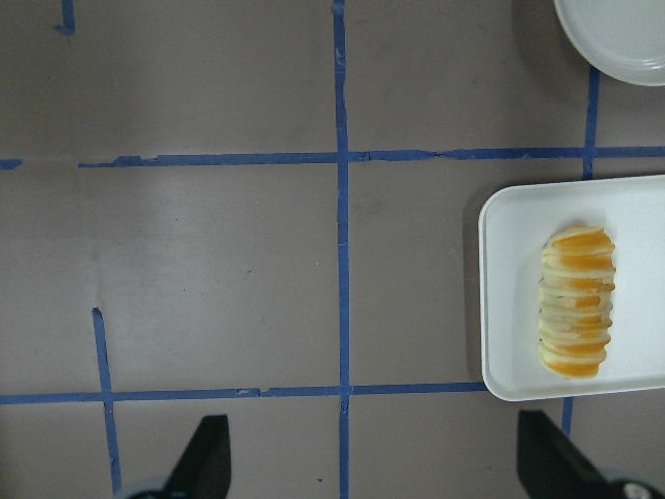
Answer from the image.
Query: Give the true size of the bread along its longest axis. (Unit: millimetres)
Result: Roughly 147mm.
